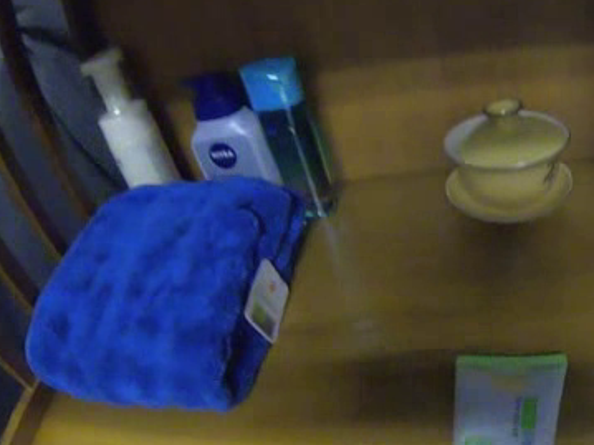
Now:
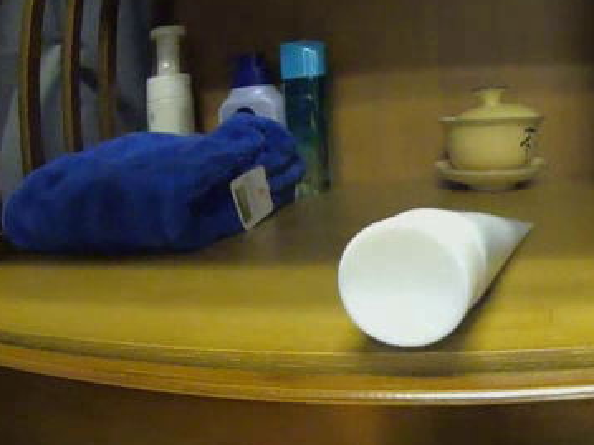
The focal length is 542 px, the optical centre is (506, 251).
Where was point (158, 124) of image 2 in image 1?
[132, 173]
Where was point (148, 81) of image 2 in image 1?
[100, 124]
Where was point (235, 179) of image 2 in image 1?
[248, 294]
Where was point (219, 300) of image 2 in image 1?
out of view
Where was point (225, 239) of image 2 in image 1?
[260, 370]
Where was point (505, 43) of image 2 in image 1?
[514, 22]
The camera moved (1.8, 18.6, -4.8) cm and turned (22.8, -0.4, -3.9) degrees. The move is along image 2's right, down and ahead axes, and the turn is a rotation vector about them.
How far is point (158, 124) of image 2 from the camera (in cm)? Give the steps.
Match in image 1: (132, 173)
Lens distortion: too large to triangulate
Estimated depth ~ 43.2 cm
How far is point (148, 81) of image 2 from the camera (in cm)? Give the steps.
Match in image 1: (100, 124)
Lens distortion: too large to triangulate
Estimated depth ~ 42.3 cm
